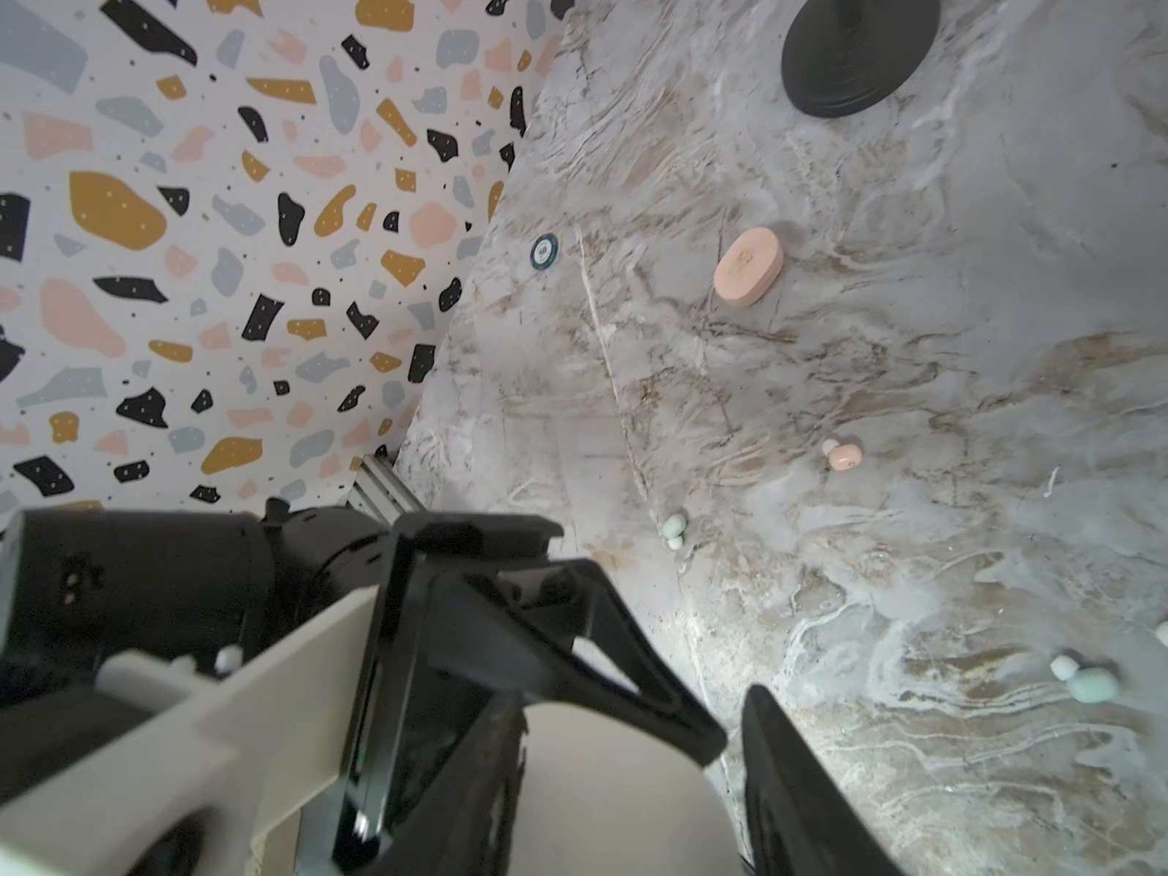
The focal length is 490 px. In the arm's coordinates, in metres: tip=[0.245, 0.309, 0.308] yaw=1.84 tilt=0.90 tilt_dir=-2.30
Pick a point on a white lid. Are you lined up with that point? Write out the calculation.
White lid: pixel (609, 788)
Where the gripper would land if lowered vertically: (875, 607)
Offset right in the picture: about -0.001 m
Offset up in the picture: about -0.011 m
Picture right, in the arm's axes = (cos(yaw), sin(yaw)) = (cos(1.84), sin(1.84)) = (-0.266, 0.964)
Picture up, in the arm's axes = (-sin(yaw), cos(yaw)) = (-0.964, -0.266)
Move = offset right * picture right + offset up * picture up = -0.001 * (-0.266, 0.964) + (-0.011) * (-0.964, -0.266) = (0.011, 0.002) m
New position = tip + move = (0.245, 0.309) + (0.011, 0.002) = (0.256, 0.311) m
Length of the move = sqrt(0.011^2 + 0.002^2) = 0.011 m
Lined up (within 0.02 m)? 0.011 < 0.02, so yes
